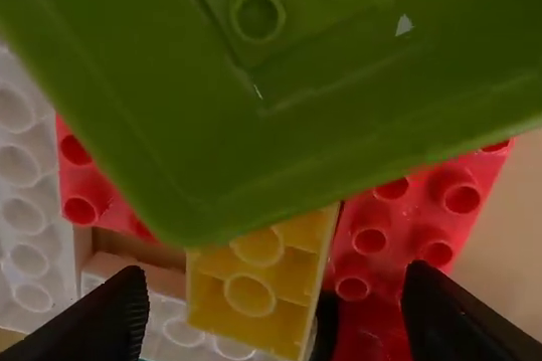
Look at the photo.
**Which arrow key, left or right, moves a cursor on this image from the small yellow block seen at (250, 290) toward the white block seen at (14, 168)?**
left

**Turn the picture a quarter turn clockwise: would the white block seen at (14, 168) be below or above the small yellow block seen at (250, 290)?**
above

